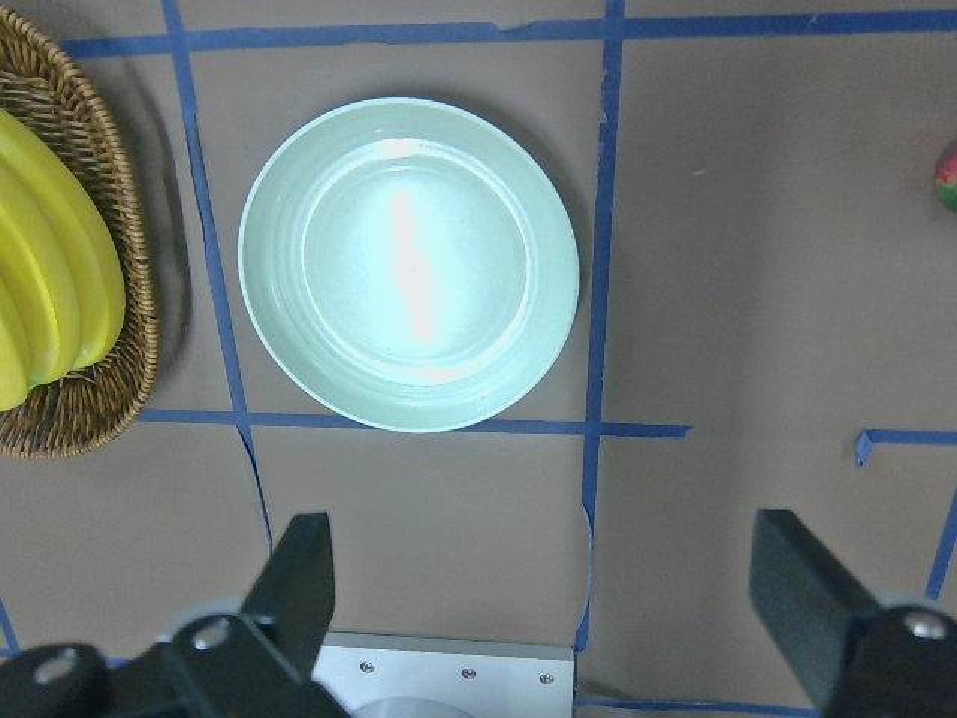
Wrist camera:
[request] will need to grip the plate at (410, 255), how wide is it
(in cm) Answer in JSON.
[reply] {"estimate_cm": 19.5}
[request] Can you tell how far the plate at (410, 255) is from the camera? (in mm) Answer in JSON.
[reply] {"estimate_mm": 412}
